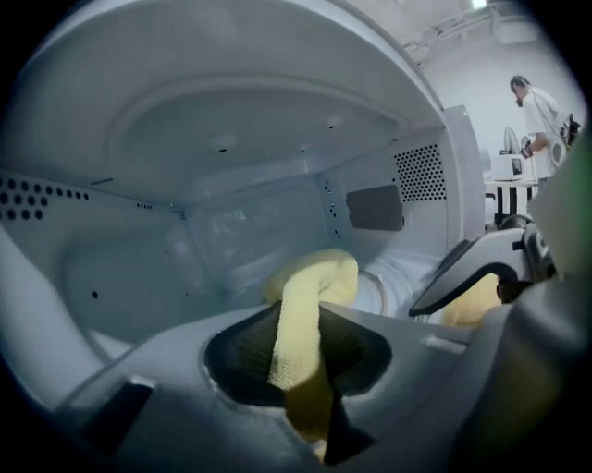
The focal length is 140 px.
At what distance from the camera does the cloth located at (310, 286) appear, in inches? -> 3.7
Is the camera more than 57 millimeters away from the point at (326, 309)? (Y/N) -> Y
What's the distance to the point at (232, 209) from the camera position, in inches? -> 9.6
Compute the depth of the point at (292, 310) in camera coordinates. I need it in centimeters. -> 8.1
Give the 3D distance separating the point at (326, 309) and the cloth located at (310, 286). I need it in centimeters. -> 2.2
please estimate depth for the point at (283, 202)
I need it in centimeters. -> 28.6
